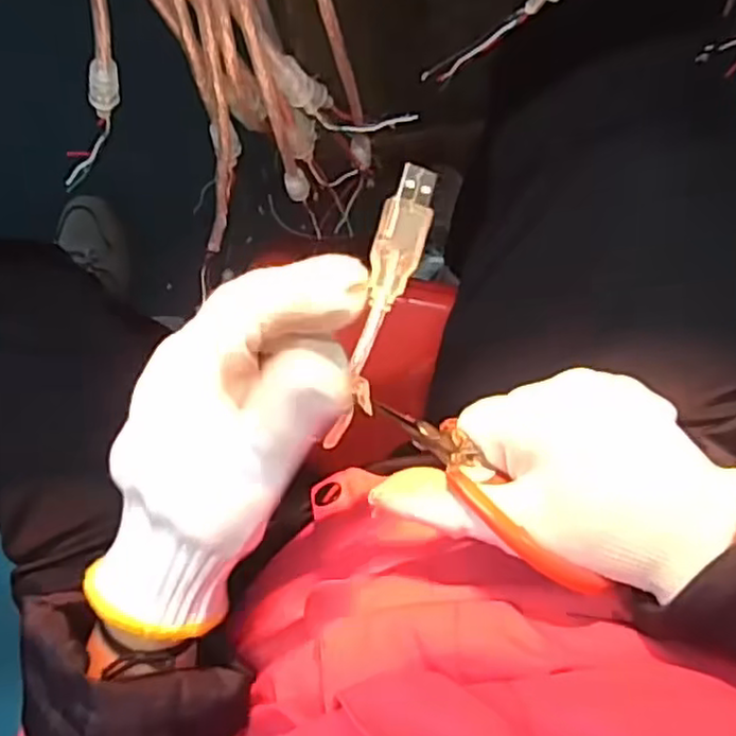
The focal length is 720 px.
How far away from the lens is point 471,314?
1.471 feet

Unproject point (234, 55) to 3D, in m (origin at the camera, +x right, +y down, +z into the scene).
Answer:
(-0.045, -0.099, 0.236)

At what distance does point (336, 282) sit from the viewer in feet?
0.824

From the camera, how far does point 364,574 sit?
32.1 centimetres

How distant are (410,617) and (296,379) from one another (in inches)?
4.46

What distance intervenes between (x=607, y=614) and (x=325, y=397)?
0.509 ft

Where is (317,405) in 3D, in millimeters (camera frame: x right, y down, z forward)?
(-17, 12, 217)

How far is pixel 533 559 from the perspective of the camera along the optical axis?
0.264 metres

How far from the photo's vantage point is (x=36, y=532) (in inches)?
15.86

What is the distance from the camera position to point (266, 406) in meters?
0.223

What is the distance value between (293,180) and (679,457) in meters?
0.188

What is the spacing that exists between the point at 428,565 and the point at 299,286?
0.455 feet

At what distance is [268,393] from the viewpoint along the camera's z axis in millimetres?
221

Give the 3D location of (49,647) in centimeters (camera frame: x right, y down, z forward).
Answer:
(-12.2, 10.7, 25.5)

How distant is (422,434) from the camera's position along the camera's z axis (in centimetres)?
27.9

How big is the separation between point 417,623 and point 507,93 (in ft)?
1.010

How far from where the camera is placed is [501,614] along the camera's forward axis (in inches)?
10.57
